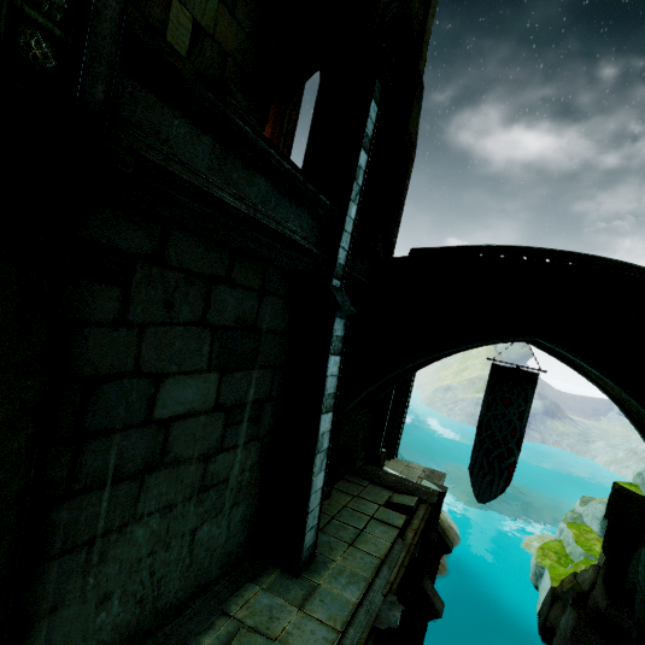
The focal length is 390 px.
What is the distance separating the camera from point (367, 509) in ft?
33.5

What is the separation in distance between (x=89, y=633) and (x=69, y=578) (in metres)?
0.95

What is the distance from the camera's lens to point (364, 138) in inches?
293

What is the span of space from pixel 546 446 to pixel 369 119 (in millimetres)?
58148

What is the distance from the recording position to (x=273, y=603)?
6.29 metres

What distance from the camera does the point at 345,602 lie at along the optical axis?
6.59 meters

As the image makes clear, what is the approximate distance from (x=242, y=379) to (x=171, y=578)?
116 inches

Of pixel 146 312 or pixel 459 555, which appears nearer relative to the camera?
pixel 146 312

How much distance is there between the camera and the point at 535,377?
12739 millimetres

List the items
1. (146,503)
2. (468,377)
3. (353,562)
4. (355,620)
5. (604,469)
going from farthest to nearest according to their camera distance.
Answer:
1. (468,377)
2. (604,469)
3. (353,562)
4. (355,620)
5. (146,503)

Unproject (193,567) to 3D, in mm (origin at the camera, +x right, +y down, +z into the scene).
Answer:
(-1960, 3735, 5791)

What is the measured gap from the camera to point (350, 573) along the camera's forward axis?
24.3 feet

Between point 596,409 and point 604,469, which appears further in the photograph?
point 596,409

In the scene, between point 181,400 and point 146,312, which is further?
point 181,400

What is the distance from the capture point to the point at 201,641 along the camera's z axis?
5.39 m

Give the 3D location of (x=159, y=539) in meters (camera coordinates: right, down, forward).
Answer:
(-2.13, 2.86, 5.04)

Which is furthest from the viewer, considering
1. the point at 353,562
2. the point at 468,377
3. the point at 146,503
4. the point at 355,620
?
the point at 468,377

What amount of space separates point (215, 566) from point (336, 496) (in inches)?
198

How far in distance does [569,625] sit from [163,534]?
550 inches

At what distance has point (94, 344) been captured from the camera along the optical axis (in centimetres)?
380

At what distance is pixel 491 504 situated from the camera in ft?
133

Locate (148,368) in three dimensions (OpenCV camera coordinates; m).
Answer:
(-1.93, 0.52, 4.41)

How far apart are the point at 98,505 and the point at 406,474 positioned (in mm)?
14476
